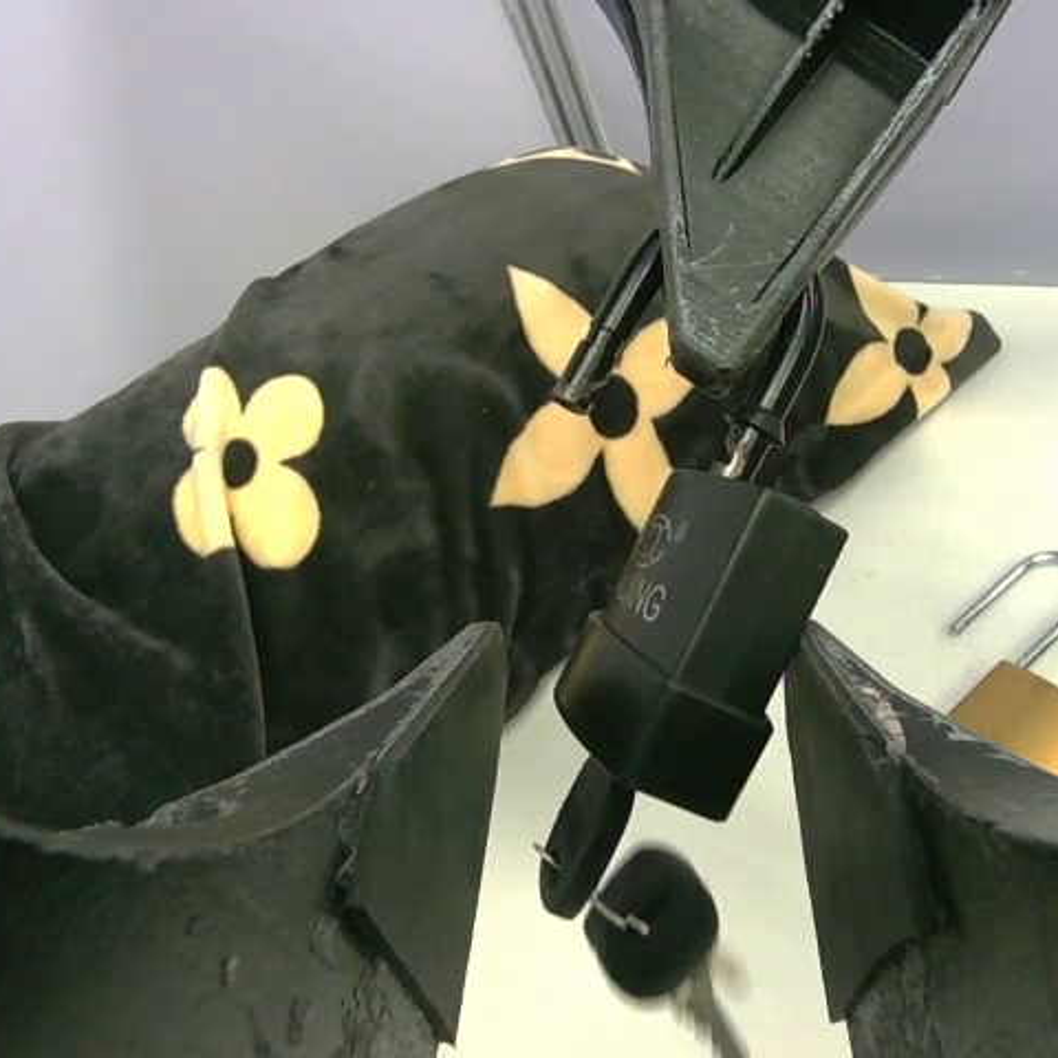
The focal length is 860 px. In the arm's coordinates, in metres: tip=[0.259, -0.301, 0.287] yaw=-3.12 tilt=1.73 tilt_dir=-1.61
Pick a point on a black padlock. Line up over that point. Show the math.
Black padlock: pixel (668, 682)
Where the gripper would land: (640, 638)
Gap right in the image ≈ 0.007 m
Gap up in the image ≈ -0.015 m
Image right, in the arm's axes = (cos(yaw), sin(yaw)) = (cos(-3.12), sin(-3.12)) = (-1.000, -0.022)
Image up, in the arm's axes = (-sin(yaw), cos(yaw)) = (0.022, -1.000)
Move = gap right × image right + gap up × image up = 0.007 × (-1.000, -0.022) + (-0.015) × (0.022, -1.000) = (-0.007, 0.015) m
Goal = tip + move = (0.259, -0.301) + (-0.007, 0.015) = (0.252, -0.286) m
Distance to move = √((-0.007)² + 0.015²) = 0.017 m
Already lined up (within 0.02 m)? 0.017 < 0.02, so yes
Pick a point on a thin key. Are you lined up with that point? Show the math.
Thin key: pixel (697, 1003)
Where the gripper would land: (640, 638)
Gap right in the image ≈ -0.067 m, ignoring height (the point only appears right of the landing spot because of the viewpoint)
Gap up in the image ≈ 0.039 m, ignoring height (the point only appears below the landing spot because of the viewpoint)
Image right, in the arm's axes = (cos(yaw), sin(yaw)) = (cos(-3.12), sin(-3.12)) = (-1.000, -0.022)
Image up, in the arm's axes = (-sin(yaw), cos(yaw)) = (0.022, -1.000)
Move = gap right × image right + gap up × image up = -0.067 × (-1.000, -0.022) + 0.039 × (0.022, -1.000) = (0.068, -0.038) m
Goal = tip + move = (0.259, -0.301) + (0.068, -0.038) = (0.327, -0.339) m
Distance to move = √(0.068² + (-0.038)²) = 0.078 m
Lined up (within 0.02 m)? 0.078 ≥ 0.02, so no
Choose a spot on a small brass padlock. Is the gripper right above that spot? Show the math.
Small brass padlock: pixel (1026, 715)
Where the gripper would land: (640, 638)
Gap right in the image ≈ 0.098 m
Gap up in the image ≈ 0.136 m, ignoring height (the point only appears below the landing spot because of the viewpoint)
Image right, in the arm's axes = (cos(yaw), sin(yaw)) = (cos(-3.12), sin(-3.12)) = (-1.000, -0.022)
Image up, in the arm's axes = (-sin(yaw), cos(yaw)) = (0.022, -1.000)
Move = gap right × image right + gap up × image up = 0.098 × (-1.000, -0.022) + 0.136 × (0.022, -1.000) = (-0.095, -0.138) m
Goal = tip + move = (0.259, -0.301) + (-0.095, -0.138) = (0.164, -0.439) m
Distance to move = √((-0.095)² + (-0.138)²) = 0.168 m
Lined up (within 0.02 m)? 0.168 ≥ 0.02, so no
